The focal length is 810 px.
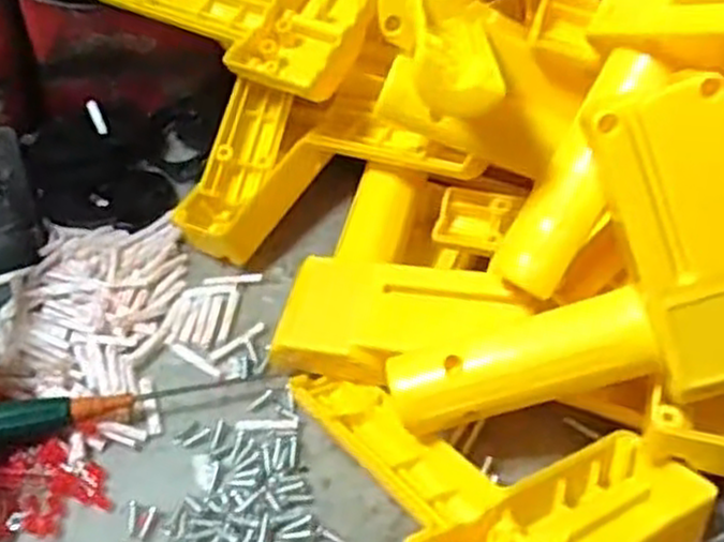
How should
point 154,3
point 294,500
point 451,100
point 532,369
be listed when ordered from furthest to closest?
point 154,3 > point 294,500 > point 532,369 > point 451,100

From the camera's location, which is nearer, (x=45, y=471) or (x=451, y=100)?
(x=451, y=100)

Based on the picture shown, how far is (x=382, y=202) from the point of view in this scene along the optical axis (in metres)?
0.398

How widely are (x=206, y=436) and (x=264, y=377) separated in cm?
3.9

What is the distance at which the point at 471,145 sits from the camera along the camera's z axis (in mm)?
355

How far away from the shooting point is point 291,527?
12.82 inches

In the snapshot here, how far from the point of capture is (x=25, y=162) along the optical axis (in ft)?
1.445

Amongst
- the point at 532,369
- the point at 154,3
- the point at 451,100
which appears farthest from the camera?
the point at 154,3

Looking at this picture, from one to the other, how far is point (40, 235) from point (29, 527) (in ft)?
0.510

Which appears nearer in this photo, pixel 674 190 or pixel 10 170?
pixel 674 190

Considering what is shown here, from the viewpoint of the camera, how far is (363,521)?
0.332 m

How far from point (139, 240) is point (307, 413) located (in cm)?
13.3

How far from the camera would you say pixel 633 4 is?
0.984 ft

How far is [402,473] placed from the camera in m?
0.321

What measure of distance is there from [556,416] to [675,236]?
115mm

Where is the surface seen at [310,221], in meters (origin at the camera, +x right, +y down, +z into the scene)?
(-0.028, -0.027, 0.434)

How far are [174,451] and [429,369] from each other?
0.118 meters

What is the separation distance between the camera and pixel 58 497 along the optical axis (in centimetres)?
32.8

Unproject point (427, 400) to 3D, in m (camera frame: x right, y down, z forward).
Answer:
(0.024, 0.048, 0.310)

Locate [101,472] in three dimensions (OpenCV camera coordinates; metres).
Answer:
(-0.110, 0.085, 0.338)

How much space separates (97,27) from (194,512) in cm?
26.9

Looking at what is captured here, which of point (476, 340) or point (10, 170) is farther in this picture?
point (10, 170)

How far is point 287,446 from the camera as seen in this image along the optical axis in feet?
1.145
